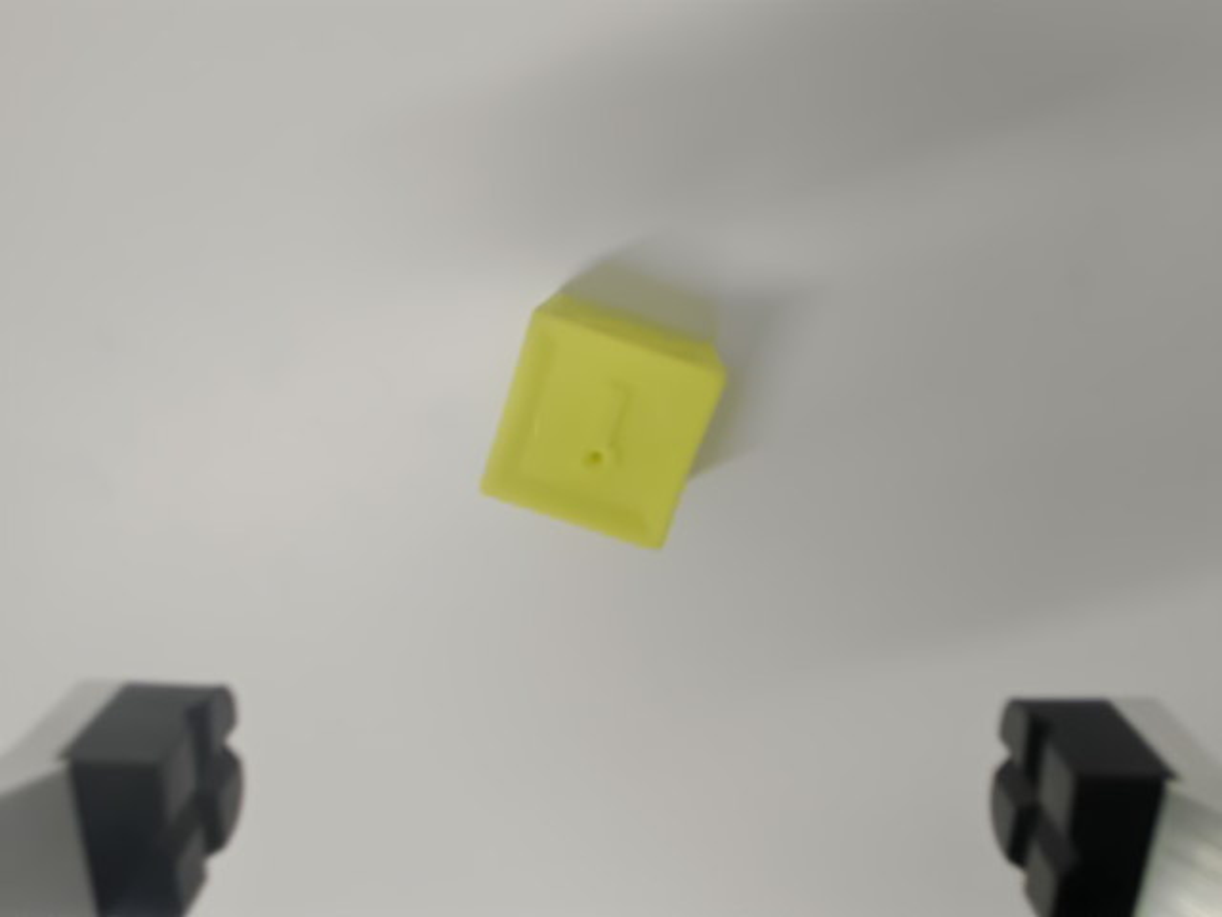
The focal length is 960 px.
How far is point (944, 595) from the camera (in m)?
0.324
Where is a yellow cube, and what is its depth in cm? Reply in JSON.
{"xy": [613, 396], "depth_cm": 25.8}
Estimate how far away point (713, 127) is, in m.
0.287
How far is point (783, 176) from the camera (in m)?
0.290
